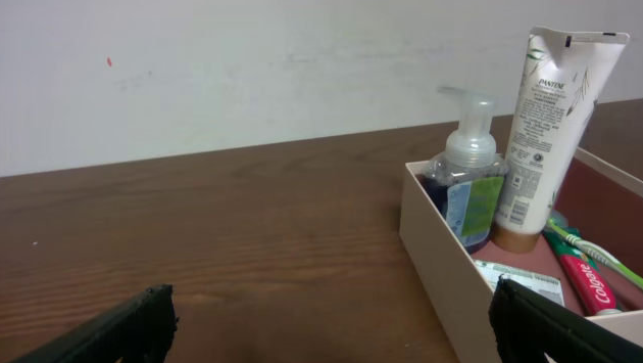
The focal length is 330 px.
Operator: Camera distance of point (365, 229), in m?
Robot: 0.391 meters or so.
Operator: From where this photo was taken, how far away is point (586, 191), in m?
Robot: Depth: 0.334 meters.
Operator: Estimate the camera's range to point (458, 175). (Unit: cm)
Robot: The camera is 29.0 centimeters from point (458, 175).
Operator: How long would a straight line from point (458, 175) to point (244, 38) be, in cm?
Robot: Around 40.9 centimeters.
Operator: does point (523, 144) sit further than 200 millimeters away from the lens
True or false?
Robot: True
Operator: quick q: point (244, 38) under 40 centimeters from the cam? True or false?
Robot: False
